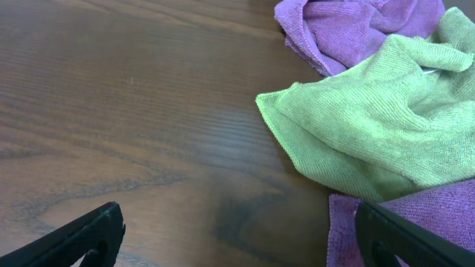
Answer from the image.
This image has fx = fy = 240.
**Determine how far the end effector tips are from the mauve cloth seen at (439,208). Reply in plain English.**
The mauve cloth seen at (439,208) lies roughly 139 millimeters from the fingertips.

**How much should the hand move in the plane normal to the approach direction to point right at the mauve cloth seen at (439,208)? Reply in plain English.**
The in-plane displacement from the gripper axis to the mauve cloth seen at (439,208) amounts to 128 millimeters right and 34 millimeters down.

